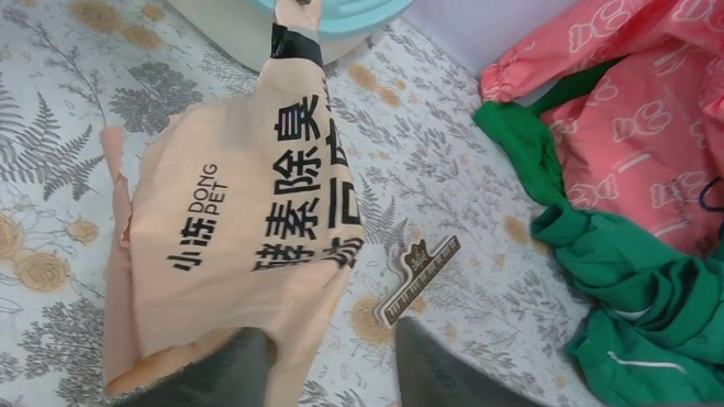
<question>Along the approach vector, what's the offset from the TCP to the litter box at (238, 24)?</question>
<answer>36.3 centimeters</answer>
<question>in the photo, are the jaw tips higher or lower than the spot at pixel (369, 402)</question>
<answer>higher</answer>
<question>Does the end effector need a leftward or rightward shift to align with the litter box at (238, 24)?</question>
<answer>left</answer>
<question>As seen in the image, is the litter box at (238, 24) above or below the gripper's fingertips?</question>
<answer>above</answer>
